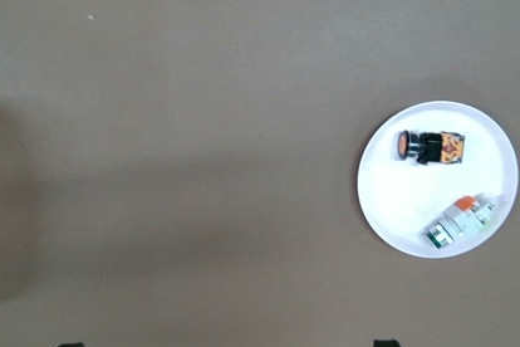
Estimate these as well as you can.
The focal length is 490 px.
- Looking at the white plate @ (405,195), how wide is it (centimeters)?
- Approximately 18.6 cm.
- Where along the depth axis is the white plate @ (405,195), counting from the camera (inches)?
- I'd estimate 23.0 in.
